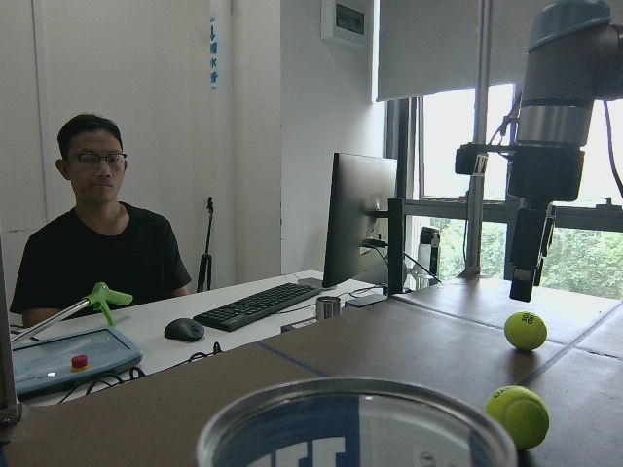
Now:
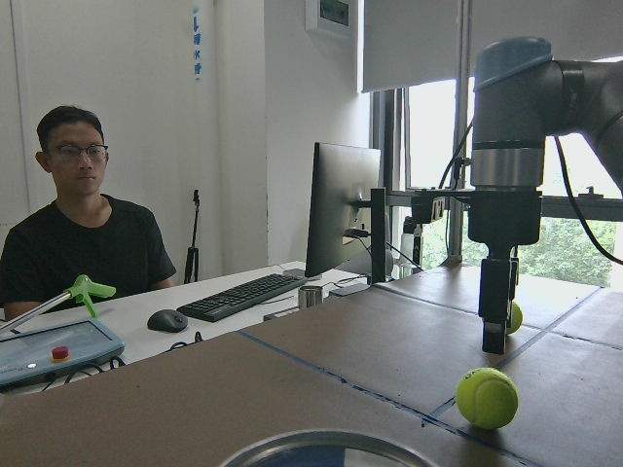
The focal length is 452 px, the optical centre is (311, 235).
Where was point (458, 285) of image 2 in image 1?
[478, 297]
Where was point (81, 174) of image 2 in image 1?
[99, 182]
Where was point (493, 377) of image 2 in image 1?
[523, 397]
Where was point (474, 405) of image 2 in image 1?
[504, 424]
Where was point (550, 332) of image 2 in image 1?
[575, 347]
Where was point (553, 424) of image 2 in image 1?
[584, 446]
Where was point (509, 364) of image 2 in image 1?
[535, 381]
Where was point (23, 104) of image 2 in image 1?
[43, 112]
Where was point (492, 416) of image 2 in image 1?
[522, 437]
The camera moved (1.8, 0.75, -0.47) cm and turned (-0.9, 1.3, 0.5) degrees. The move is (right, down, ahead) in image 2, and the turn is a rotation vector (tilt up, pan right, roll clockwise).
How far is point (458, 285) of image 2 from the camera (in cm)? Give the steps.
Match in image 1: (478, 297)
Lens distortion: small
With the camera's turn undone = (478, 297) rotated by (0.9, -1.3, -0.5) degrees = (467, 288)
Disparity in x = 467 − 458 = 9 px, too small to triangulate
Depth ≈ 110.9 cm
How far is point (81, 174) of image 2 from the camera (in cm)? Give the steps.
Match in image 1: (99, 182)
Lens distortion: small
With the camera's turn undone = (99, 182) rotated by (0.9, -1.3, -0.5) degrees = (85, 176)
Disparity in x = 85 − 81 = 4 px, too small to triangulate
Depth ≈ 132.0 cm
